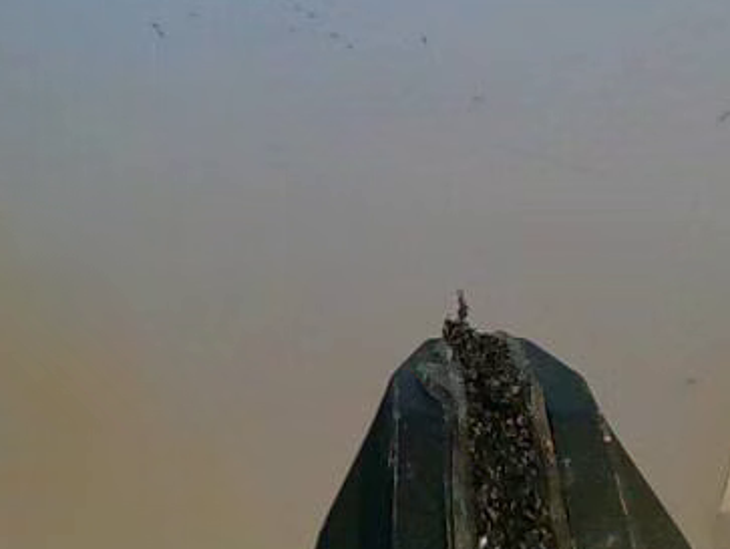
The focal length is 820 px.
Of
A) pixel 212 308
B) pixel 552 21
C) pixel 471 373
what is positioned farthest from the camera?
pixel 212 308

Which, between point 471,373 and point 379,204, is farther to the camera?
point 379,204

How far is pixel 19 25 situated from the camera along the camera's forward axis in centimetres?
39.4

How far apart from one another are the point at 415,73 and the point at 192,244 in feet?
0.543

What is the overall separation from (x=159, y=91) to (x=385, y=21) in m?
0.120

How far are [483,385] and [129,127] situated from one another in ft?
1.233

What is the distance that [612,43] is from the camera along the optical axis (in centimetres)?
38.3

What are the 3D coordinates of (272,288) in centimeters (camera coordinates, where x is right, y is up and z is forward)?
(-5.5, -0.8, 48.8)

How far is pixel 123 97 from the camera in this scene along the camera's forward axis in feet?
1.364

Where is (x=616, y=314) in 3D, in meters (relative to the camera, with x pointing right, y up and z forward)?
(0.153, -0.024, 0.490)

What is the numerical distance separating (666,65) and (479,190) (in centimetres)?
11.3

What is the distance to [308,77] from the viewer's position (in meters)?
0.403

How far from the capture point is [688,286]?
1.559 ft

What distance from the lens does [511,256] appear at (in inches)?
18.33

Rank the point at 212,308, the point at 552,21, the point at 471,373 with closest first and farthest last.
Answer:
the point at 471,373, the point at 552,21, the point at 212,308

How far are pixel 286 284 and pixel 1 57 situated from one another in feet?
0.631

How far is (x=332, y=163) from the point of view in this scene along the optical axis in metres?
0.434

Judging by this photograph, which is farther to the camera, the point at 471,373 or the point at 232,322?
the point at 232,322

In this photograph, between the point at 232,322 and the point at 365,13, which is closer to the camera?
the point at 365,13

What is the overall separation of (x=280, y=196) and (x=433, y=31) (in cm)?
12.5

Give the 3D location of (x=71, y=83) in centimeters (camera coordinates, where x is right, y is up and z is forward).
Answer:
(-14.7, 9.6, 41.2)

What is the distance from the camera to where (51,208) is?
460mm

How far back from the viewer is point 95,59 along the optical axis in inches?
15.87
